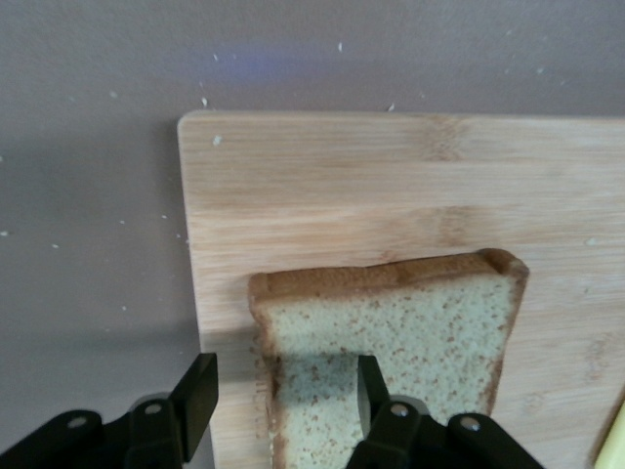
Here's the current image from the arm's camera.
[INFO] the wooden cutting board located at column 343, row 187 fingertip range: 3.3 in.
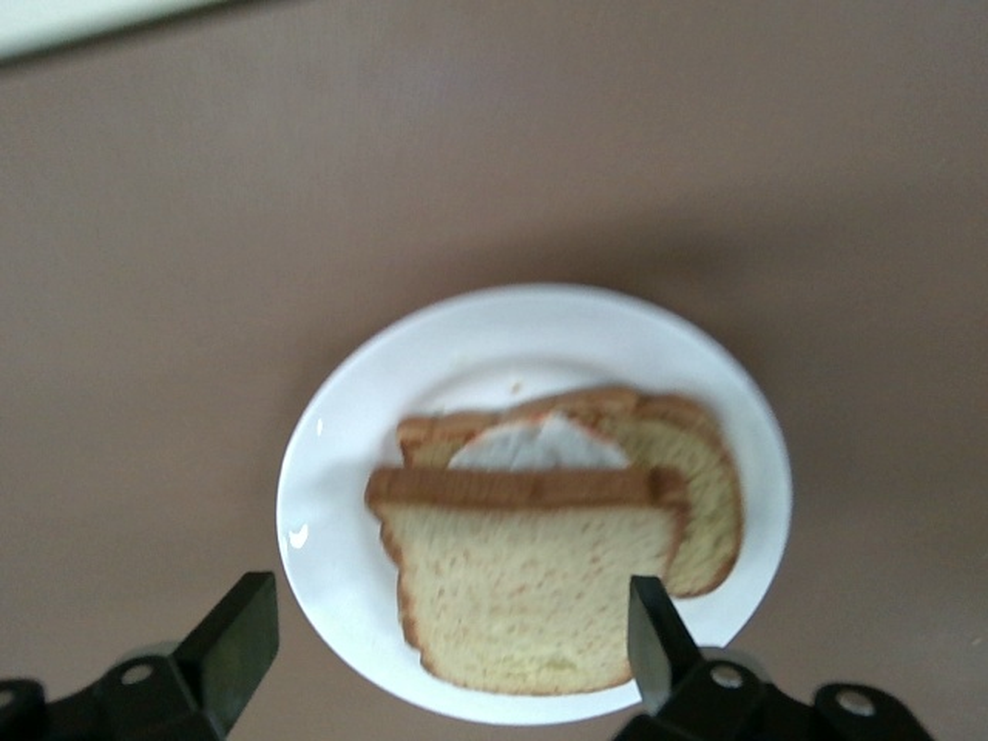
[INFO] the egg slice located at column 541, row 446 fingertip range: 3.8 in.
